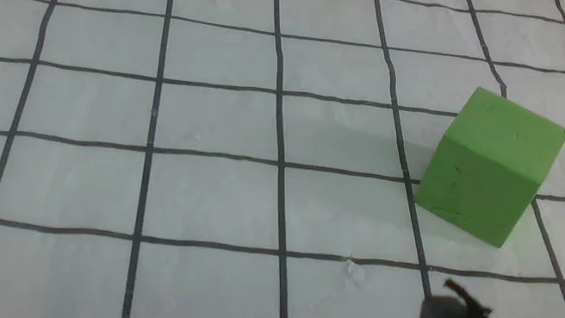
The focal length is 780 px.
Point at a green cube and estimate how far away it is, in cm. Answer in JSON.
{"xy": [500, 144], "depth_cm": 25.6}
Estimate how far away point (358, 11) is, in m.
0.356
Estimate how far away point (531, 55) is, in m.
0.353
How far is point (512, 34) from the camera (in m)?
0.363
